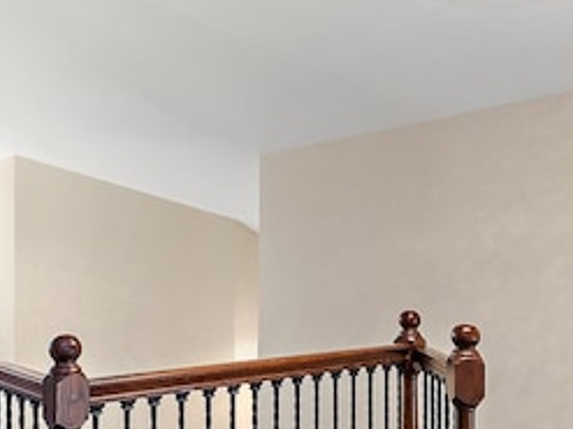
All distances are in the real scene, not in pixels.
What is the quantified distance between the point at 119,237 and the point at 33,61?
8.61ft

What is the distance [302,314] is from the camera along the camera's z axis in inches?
192

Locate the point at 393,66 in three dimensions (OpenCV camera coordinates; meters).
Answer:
(0.50, -0.72, 3.65)

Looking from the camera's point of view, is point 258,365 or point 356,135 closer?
point 258,365

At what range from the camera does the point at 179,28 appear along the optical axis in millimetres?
3643

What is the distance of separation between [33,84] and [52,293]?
2.35 meters

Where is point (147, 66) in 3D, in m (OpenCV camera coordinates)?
(-0.82, -0.85, 4.10)

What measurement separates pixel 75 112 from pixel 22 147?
138 cm

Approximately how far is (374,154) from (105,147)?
2.36 meters

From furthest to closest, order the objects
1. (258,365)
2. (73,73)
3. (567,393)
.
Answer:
1. (73,73)
2. (567,393)
3. (258,365)

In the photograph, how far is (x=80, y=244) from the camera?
21.9 feet

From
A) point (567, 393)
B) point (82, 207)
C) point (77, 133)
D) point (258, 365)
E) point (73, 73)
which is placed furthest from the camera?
point (82, 207)

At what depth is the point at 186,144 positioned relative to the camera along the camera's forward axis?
5176 millimetres

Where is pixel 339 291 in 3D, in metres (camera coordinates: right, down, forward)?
(0.32, 0.50, 4.60)

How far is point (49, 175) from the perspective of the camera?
654 cm

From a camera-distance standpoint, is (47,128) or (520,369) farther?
(47,128)

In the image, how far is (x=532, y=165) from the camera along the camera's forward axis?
3694 mm

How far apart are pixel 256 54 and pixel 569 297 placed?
1.95 metres

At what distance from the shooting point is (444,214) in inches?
159

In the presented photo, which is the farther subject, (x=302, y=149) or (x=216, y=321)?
(x=216, y=321)

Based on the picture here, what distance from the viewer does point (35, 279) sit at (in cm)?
640

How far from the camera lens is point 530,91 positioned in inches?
144

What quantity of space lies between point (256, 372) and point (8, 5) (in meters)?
2.91
